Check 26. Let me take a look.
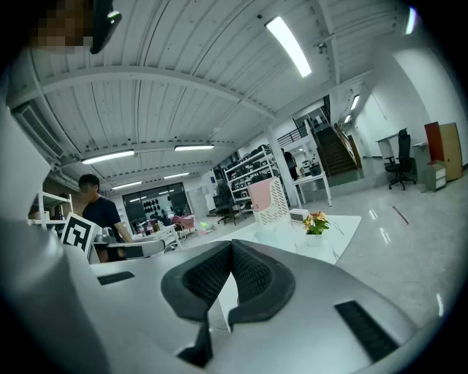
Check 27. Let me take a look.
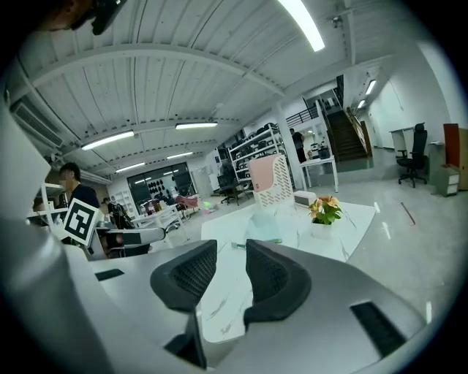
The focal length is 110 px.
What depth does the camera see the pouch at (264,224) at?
approx. 1.5 ft
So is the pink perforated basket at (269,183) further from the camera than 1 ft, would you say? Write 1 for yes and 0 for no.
1
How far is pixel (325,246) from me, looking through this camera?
approx. 0.8 ft
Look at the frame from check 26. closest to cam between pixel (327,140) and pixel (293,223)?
pixel (293,223)
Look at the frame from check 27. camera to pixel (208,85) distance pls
approx. 5.6 ft
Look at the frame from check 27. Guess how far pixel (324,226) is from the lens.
approx. 0.8 ft
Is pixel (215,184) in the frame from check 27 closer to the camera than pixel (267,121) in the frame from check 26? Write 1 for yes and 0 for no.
0
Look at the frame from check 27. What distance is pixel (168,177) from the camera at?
approx. 14.8 ft
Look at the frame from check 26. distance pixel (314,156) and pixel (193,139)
approx. 15.2 ft
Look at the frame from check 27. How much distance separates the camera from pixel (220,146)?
approx. 15.9 ft
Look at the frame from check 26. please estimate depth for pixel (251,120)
approx. 9.7 ft
